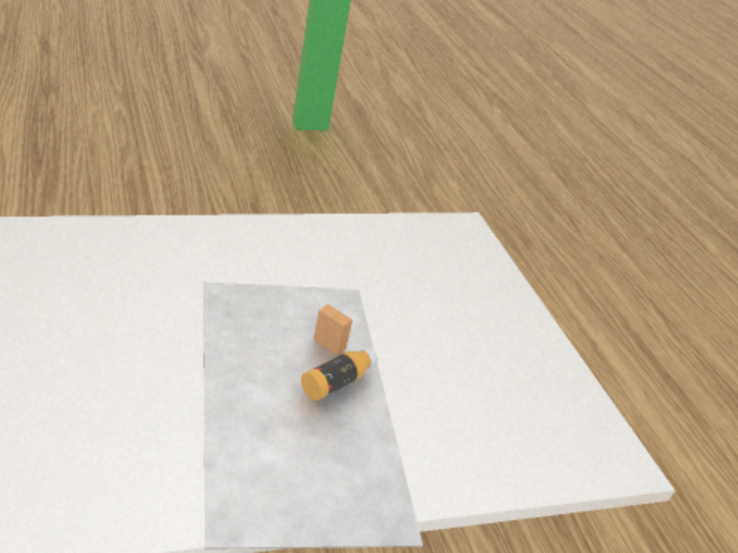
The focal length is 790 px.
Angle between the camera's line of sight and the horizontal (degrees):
36
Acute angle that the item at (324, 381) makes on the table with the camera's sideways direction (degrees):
44
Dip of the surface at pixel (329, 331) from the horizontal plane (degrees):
90
